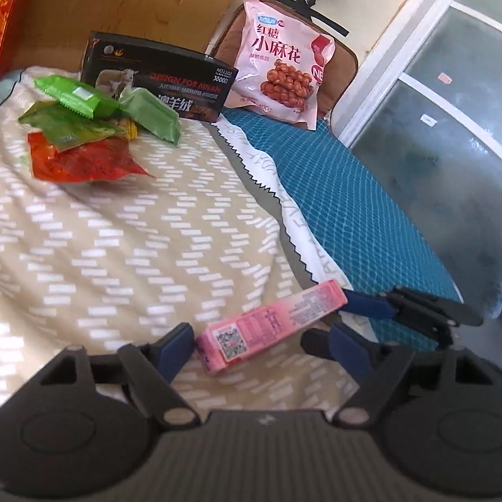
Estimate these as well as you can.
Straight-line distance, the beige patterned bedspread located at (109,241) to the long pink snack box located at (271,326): 0.112 m.
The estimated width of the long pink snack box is 0.022 m.
